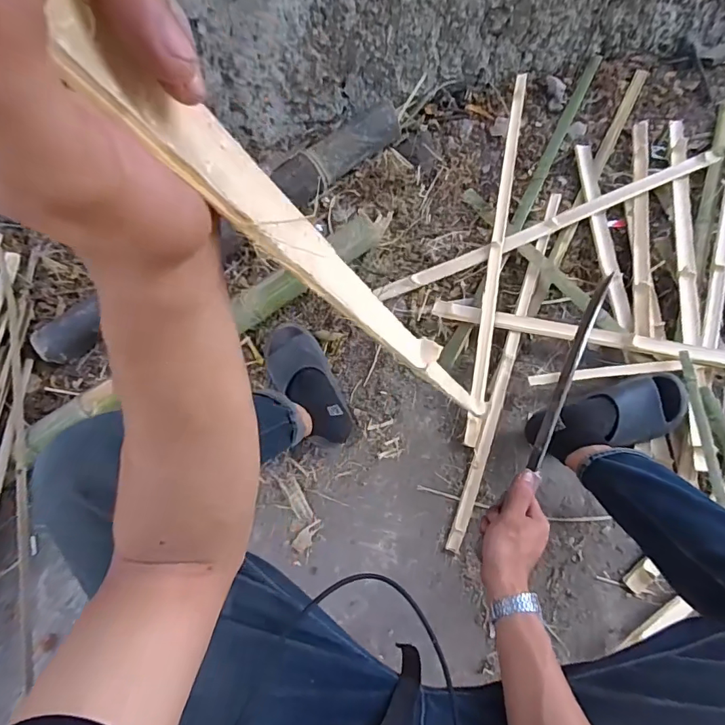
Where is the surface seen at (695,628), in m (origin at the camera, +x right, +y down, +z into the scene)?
(0.359, 0.287, 0.483)

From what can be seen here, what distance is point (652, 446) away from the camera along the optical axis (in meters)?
0.85

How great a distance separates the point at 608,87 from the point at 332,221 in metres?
0.73

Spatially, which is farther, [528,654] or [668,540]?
[668,540]

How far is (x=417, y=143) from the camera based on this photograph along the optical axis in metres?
1.06

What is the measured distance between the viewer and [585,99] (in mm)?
1079

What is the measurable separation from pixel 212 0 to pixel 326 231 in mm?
453

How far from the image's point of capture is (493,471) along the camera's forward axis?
2.916ft

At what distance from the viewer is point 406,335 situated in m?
0.40

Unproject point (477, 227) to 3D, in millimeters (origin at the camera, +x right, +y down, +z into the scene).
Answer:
(263, -306, 1048)

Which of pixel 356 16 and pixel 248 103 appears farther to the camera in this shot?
pixel 248 103

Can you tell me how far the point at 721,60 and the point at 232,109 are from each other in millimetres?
1160

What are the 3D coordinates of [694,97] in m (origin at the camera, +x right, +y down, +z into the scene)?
(0.789, -0.627, 1.072)

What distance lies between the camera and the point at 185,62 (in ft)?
0.41

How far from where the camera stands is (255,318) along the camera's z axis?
3.271 feet

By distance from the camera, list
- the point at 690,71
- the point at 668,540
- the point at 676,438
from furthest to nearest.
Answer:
the point at 690,71 > the point at 676,438 > the point at 668,540

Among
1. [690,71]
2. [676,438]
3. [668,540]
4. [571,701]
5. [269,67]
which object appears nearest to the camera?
[571,701]

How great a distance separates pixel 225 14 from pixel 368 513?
3.143ft

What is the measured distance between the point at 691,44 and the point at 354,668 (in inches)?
57.65

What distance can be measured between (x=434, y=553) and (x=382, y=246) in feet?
2.12

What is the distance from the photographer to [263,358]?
1020mm

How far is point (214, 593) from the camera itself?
1.062 feet
